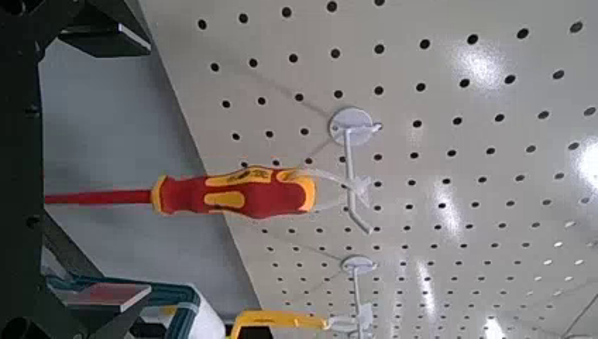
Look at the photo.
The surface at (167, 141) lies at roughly 11.9 in from the camera.
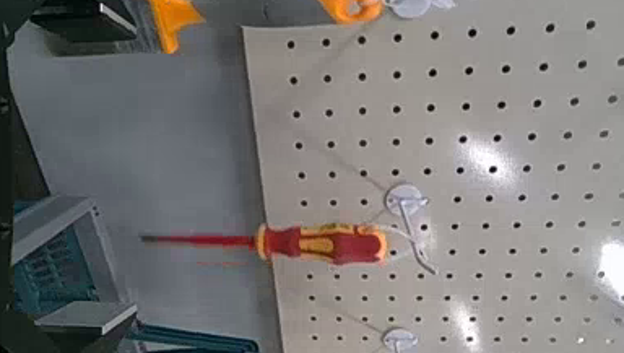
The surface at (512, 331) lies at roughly 15.1 in from the camera.
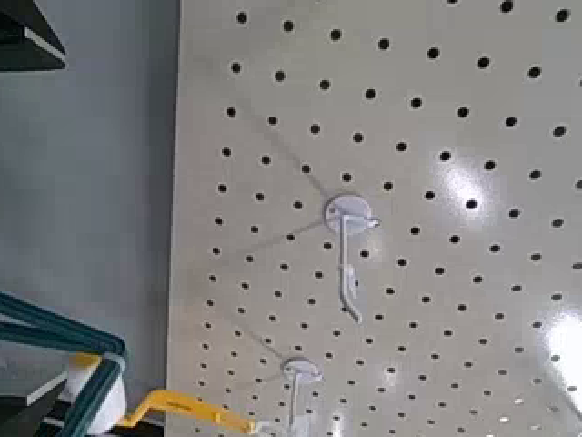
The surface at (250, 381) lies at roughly 15.7 in from the camera.
